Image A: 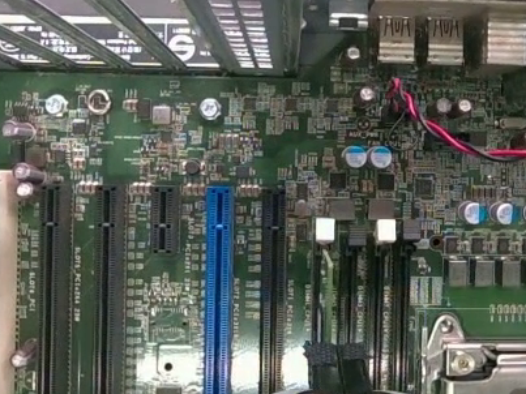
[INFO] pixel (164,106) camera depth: 7.8 inches
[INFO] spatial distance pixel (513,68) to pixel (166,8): 4.7 inches
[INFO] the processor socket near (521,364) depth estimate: 7.6 inches
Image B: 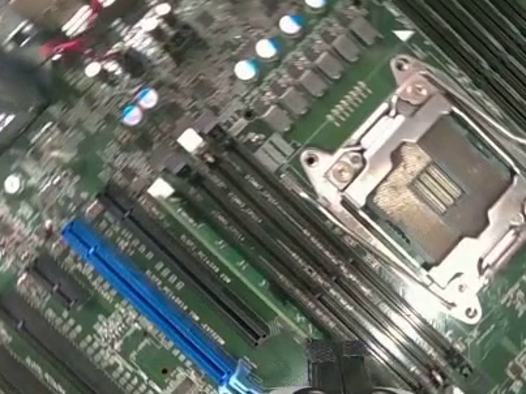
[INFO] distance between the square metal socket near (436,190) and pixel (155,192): 4.5 inches
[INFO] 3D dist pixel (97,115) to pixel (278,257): 3.8 inches
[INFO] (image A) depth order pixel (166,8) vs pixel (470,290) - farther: pixel (470,290)
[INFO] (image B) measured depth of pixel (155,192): 7.9 inches
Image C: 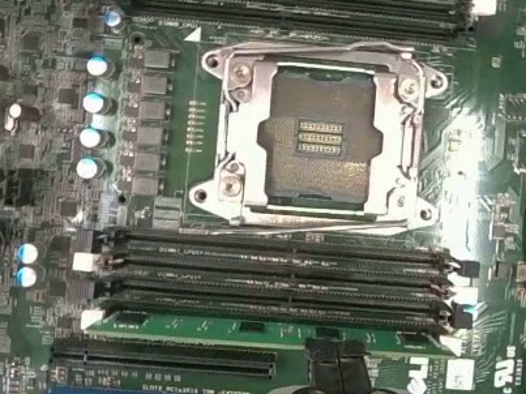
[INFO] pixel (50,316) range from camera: 8.8 inches
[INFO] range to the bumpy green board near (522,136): 8.3 inches
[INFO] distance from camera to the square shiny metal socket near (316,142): 8.4 inches
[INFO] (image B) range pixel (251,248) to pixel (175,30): 3.8 inches
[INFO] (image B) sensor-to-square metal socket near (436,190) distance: 8.4 inches
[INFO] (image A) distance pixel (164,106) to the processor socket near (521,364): 6.7 inches
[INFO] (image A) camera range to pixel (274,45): 5.9 inches
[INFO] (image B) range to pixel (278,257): 8.5 inches
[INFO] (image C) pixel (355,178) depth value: 8.3 inches
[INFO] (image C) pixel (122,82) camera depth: 8.6 inches
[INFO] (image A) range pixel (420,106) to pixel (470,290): 3.0 inches
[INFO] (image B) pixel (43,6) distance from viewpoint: 7.9 inches
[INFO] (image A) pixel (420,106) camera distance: 7.7 inches
